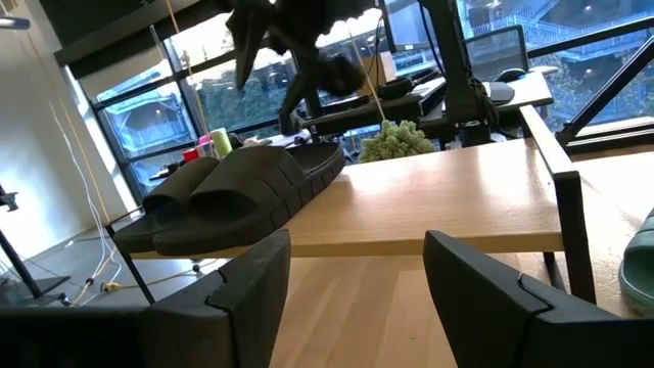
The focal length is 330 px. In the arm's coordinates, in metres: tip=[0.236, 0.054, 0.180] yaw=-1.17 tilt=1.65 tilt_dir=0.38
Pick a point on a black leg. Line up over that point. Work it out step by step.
Black leg: pixel (553, 264)
Going straight down, the gripper lands: below the image
Offset right in the image ≈ 0.198 m
Offset up in the image ≈ 0.230 m
Image right, in the arm's axes = (cos(yaw), sin(yaw)) = (cos(-1.17), sin(-1.17)) = (0.390, -0.921)
Image up, in the arm's axes = (-sin(yaw), cos(yaw)) = (0.921, 0.390)
Move = offset right × image right + offset up × image up = 0.198 × (0.390, -0.921) + 0.230 × (0.921, 0.390) = (0.289, -0.093) m
Target = tip + move = (0.236, 0.054) + (0.289, -0.093) = (0.525, -0.039) m
Distance to move = √(0.289² + (-0.093)²) = 0.304 m
Already lined up (within 0.02 m)? 0.304 ≥ 0.02, so no
